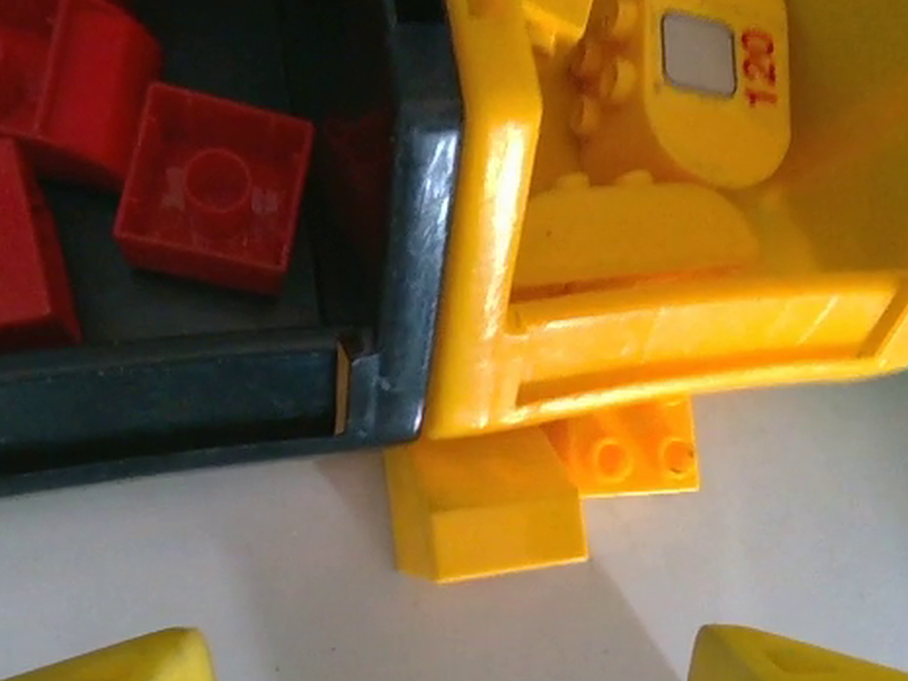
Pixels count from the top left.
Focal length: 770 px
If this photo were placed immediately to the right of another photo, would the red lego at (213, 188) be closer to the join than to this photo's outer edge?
Yes.
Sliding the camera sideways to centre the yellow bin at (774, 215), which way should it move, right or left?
Right.
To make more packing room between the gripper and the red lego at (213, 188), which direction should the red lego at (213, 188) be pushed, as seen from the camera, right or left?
Left.
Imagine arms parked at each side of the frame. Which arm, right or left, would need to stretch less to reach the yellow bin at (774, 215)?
Right.
